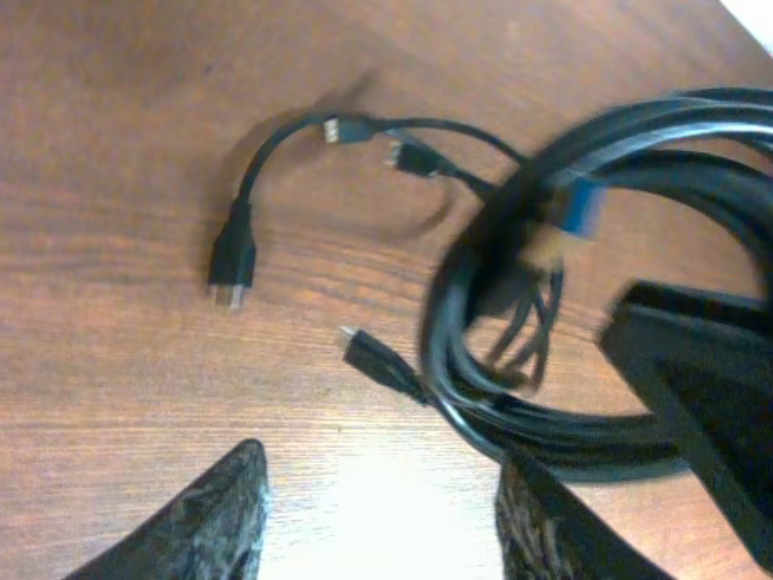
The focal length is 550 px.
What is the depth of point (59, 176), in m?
0.226
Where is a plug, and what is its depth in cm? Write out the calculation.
Pixel: (233, 253)
Edge pixels: (225, 306), (243, 200)
Size in pixels = √((243 − 225)² + (306 − 200)²) = 108 px
True size ≈ 5.3 cm
Distance = focal length × true size / size in pixels = 550 × 5.3 / 108 = 27.0 cm
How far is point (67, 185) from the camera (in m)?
0.228
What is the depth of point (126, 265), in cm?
24.1
